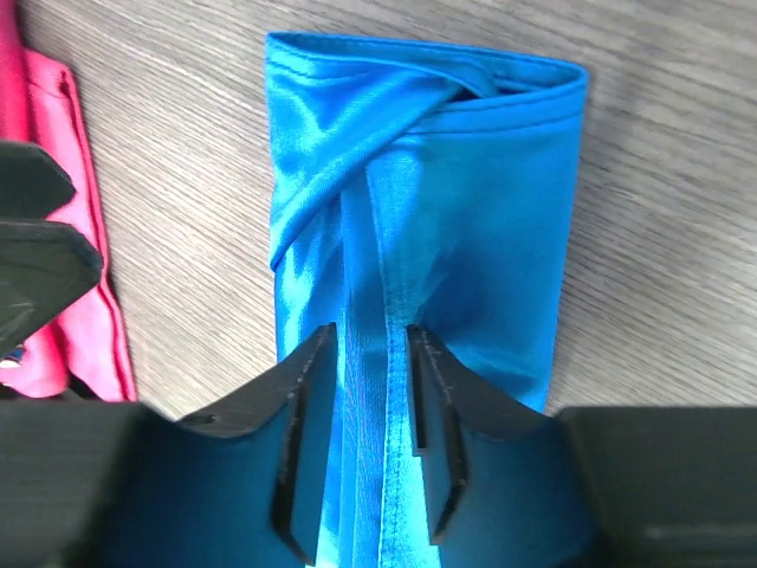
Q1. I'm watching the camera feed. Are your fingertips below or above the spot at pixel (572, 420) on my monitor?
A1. above

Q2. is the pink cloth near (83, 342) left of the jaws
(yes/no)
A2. yes

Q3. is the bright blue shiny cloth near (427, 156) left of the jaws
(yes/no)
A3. no

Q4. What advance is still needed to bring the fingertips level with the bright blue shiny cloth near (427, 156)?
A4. approximately 18 millimeters

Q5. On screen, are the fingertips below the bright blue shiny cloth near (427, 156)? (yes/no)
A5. yes

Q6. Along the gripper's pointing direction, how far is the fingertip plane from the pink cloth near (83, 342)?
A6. approximately 71 millimeters

